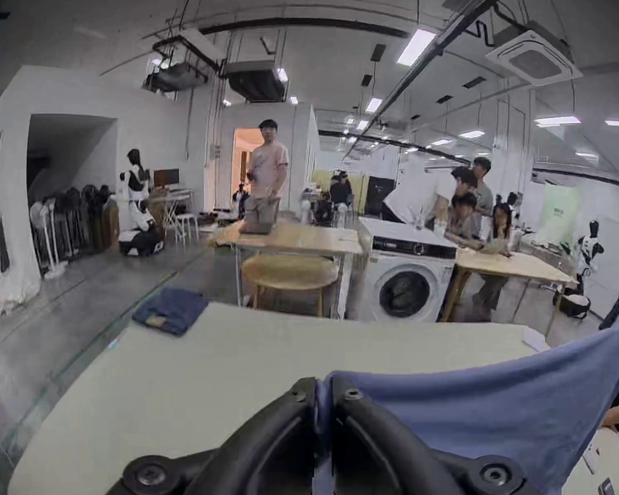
Estimate the camera's range to pixel column 461, row 304. [m] Return JSON.
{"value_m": 2.35}
Depth of pixel column 121, row 256 from the viewer? [m] Return JSON.
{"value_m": 2.92}
Can you tell me whether pixel column 307, row 345 or pixel column 483, row 117 is closer to the camera? Return JSON.
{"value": "pixel column 307, row 345"}
I want to know how far pixel column 296, row 275 is from the camera. [m] Return JSON.
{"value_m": 1.68}
Checking: how far is pixel column 140, row 350 from my camera right now? [m] Return JSON.
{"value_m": 0.61}
How far back from the lens is pixel column 203, row 98? [m] Return JSON.
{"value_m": 4.73}
How far from pixel column 461, row 304 is pixel column 203, row 98? [m] Return JSON.
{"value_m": 6.62}
Q: distance between pixel column 307, row 345 and pixel column 121, row 256? [m] Return JSON.
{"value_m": 3.60}
